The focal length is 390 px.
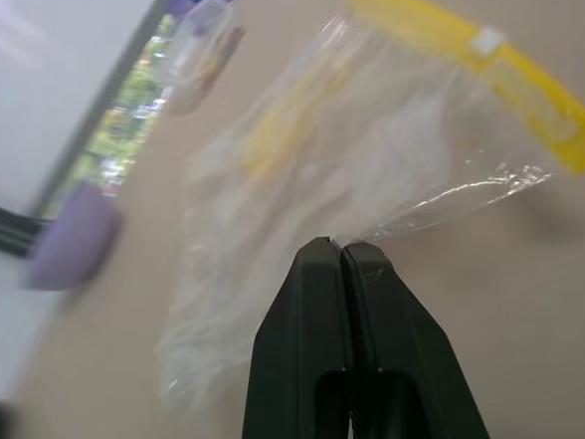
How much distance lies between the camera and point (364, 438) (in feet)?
0.210

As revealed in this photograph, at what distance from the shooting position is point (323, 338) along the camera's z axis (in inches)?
2.43

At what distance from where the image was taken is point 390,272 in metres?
0.074

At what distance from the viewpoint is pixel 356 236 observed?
0.104 m

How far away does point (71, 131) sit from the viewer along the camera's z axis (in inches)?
28.24

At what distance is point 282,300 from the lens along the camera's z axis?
72 millimetres

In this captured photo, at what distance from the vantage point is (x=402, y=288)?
7.1 cm
